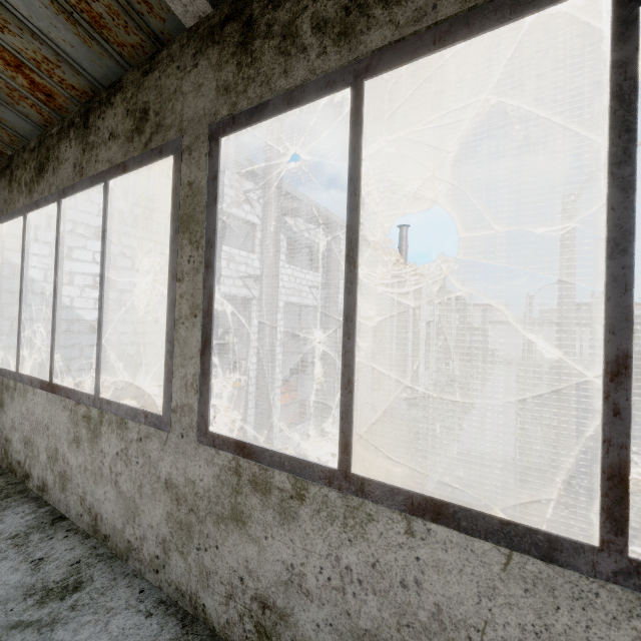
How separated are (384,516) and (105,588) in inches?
63.5

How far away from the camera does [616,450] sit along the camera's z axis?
29.8 inches

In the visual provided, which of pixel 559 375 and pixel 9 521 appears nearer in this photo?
pixel 9 521

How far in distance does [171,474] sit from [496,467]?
16411mm

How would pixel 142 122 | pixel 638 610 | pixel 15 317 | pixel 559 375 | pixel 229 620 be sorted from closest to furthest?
pixel 638 610 → pixel 229 620 → pixel 142 122 → pixel 15 317 → pixel 559 375

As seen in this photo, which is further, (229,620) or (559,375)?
(559,375)

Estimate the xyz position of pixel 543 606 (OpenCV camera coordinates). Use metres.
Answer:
(0.57, 0.73, 0.82)

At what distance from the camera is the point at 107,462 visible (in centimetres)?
195

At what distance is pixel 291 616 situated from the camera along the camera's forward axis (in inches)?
47.9

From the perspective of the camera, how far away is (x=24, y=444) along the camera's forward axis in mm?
2650

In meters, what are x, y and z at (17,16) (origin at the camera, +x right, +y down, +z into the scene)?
(-1.70, -1.70, 1.79)

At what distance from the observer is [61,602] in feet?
5.08

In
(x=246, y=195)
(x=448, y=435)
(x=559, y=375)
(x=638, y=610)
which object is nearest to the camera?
(x=638, y=610)

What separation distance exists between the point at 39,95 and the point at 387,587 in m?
3.58

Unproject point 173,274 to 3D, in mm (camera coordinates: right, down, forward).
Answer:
(-763, -237, 1666)

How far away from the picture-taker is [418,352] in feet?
81.4

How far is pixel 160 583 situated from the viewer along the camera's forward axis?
1643 millimetres

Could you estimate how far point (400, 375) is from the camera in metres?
21.3

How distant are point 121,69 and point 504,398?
33.5m

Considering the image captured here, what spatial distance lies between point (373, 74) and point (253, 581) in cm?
199

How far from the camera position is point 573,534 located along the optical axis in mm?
820

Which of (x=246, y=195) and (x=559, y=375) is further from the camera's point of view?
(x=246, y=195)

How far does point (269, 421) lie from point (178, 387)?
877 centimetres
